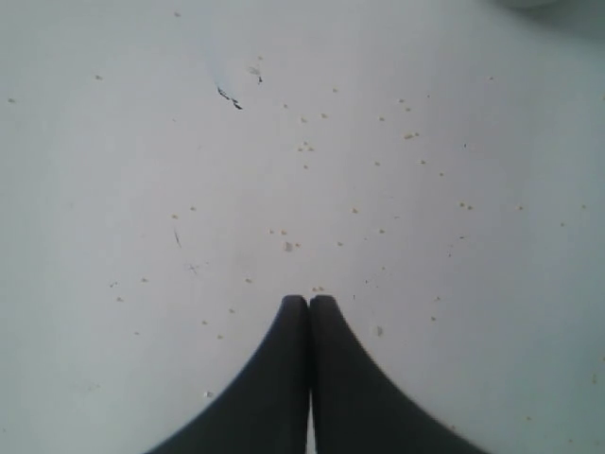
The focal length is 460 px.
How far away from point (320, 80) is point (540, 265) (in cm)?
14.2

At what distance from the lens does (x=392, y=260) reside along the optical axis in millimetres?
227

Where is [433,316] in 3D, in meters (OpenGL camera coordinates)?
(0.065, -0.054, -0.229)

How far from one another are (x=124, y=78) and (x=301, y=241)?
0.111 metres

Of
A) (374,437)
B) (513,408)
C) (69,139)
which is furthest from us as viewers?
(513,408)

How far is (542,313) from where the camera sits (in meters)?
0.235

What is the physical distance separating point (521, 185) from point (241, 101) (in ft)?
0.468

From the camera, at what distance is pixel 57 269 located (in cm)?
21.3

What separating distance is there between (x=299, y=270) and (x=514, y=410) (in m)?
0.130

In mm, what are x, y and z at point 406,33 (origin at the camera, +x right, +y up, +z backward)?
(50, 82, -223)

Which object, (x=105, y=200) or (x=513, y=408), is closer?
(x=105, y=200)

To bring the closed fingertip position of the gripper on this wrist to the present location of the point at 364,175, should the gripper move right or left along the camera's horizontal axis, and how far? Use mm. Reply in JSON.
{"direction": "right", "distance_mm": 29}

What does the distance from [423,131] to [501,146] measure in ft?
0.131

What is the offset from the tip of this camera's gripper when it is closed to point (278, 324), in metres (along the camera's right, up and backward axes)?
(-0.006, 0.007, 0.021)

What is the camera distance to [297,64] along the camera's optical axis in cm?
22.0

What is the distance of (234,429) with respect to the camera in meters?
0.064

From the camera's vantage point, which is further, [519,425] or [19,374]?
[519,425]

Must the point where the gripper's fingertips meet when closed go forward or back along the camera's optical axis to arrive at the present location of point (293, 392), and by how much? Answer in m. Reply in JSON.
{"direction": "back", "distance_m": 0.045}

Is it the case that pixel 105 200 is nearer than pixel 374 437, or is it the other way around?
pixel 374 437

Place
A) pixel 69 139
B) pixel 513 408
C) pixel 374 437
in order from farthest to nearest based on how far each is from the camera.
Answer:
pixel 513 408, pixel 69 139, pixel 374 437

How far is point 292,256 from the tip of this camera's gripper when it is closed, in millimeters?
103

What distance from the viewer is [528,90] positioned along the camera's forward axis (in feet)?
0.753

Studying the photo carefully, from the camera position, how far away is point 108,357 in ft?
0.708

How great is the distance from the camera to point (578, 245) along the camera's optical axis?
0.235m

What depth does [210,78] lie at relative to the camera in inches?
8.52

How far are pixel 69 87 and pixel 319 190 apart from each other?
12.3cm

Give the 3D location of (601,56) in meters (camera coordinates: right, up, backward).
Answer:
(0.148, 0.074, -0.232)
